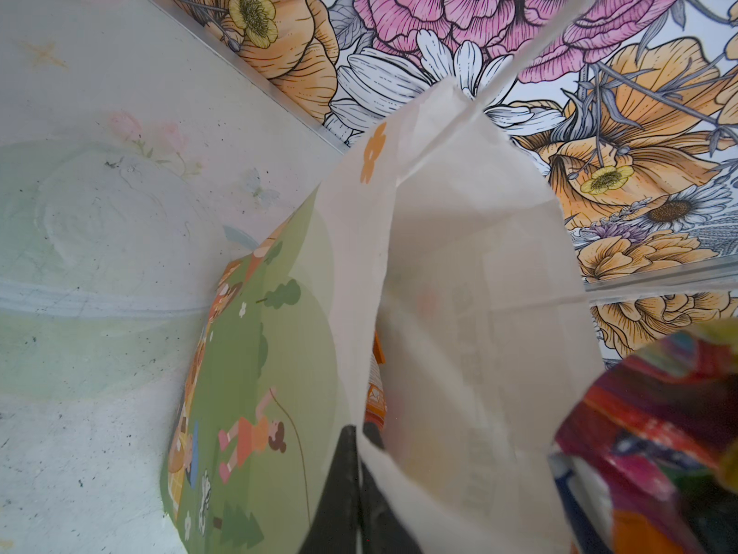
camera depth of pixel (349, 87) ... 41.1 cm
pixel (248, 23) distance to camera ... 36.0 cm
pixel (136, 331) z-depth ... 24.9 cm
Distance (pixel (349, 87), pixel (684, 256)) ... 70.7 cm
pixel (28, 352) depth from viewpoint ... 20.6 cm
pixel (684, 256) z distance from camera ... 62.4 cm
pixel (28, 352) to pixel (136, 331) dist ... 6.1 cm
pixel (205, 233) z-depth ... 30.1 cm
